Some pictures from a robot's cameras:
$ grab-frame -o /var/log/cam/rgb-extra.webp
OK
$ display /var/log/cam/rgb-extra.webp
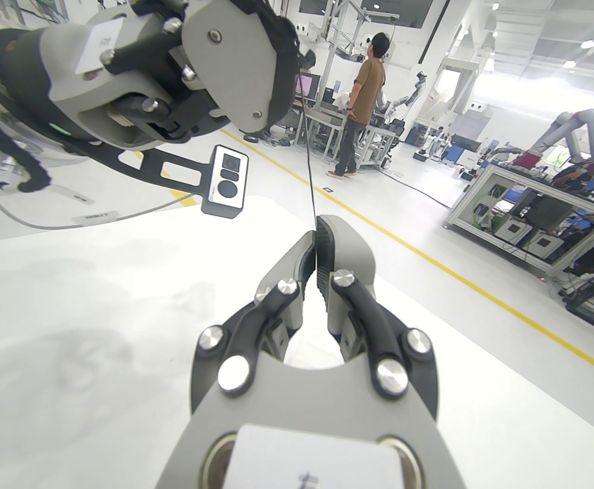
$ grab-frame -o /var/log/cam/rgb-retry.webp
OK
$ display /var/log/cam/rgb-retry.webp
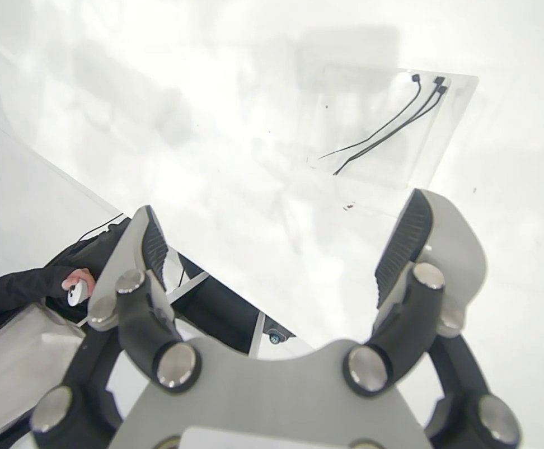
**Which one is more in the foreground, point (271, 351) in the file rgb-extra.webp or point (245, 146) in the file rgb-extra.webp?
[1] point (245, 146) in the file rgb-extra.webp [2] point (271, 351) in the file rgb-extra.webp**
[2] point (271, 351) in the file rgb-extra.webp

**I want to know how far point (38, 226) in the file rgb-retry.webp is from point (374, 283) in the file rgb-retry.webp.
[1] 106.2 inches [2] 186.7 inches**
[1] 106.2 inches

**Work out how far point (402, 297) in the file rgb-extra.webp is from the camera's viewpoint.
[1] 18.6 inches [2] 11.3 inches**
[1] 18.6 inches

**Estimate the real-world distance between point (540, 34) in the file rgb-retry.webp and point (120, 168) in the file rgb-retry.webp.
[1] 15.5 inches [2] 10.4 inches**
[1] 15.5 inches

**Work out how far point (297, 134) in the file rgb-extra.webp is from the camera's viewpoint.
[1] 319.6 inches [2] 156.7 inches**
[2] 156.7 inches

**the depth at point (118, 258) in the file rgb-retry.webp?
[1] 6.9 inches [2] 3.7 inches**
[2] 3.7 inches

